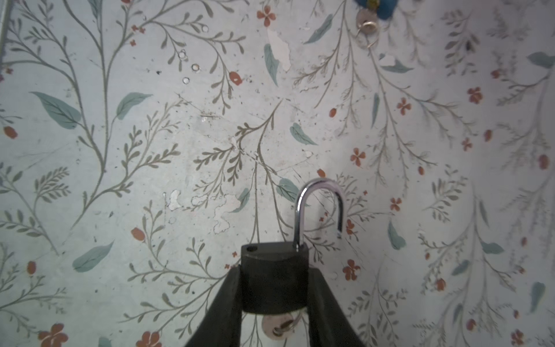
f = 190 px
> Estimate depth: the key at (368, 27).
17.0 cm
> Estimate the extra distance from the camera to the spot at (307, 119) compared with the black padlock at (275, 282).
7.6 cm
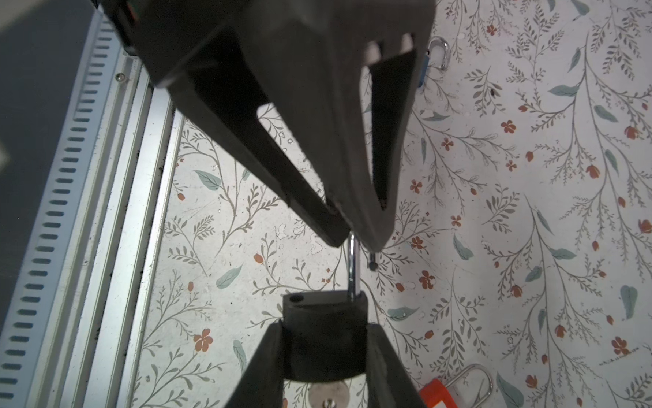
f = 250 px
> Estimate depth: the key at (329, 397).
10.0 cm
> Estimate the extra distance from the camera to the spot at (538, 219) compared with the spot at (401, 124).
18.4 cm
